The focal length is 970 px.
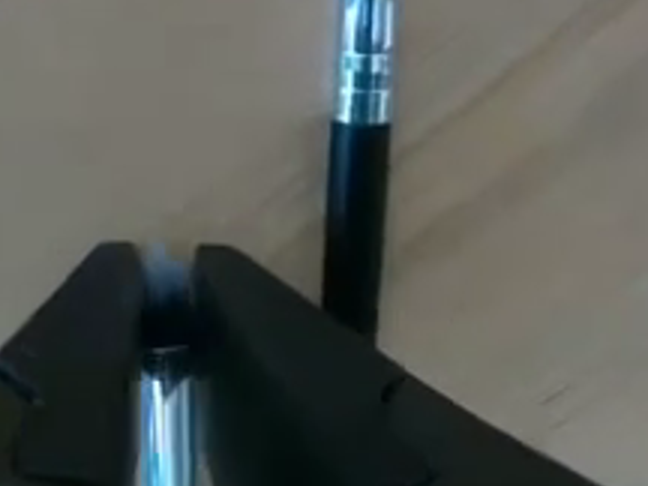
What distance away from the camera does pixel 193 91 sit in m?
0.09

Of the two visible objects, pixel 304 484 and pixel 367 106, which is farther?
pixel 367 106

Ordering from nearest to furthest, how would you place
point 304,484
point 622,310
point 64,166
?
point 304,484
point 64,166
point 622,310

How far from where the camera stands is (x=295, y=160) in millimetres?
99

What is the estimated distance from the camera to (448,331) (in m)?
0.11

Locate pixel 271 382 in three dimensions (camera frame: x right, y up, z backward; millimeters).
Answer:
(-4, -11, -77)

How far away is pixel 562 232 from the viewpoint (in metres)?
0.11

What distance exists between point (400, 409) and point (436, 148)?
0.04 meters

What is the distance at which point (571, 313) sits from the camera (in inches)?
4.49

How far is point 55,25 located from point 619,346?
0.229 ft

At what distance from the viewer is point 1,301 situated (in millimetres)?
95

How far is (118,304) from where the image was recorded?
87 mm

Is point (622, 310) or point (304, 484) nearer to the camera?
point (304, 484)

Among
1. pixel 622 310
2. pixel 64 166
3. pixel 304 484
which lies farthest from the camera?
pixel 622 310

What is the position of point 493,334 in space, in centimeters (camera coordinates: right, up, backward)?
(1.7, -0.9, -11.2)

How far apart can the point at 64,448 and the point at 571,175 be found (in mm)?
65

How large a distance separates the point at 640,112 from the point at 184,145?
0.153ft

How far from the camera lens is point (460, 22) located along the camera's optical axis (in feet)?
0.33

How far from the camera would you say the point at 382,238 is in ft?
0.34

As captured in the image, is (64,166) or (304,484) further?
(64,166)

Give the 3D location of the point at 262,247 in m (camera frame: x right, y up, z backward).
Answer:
(-0.007, 0.000, -0.101)

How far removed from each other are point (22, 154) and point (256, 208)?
24mm

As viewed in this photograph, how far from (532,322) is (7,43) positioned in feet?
0.21
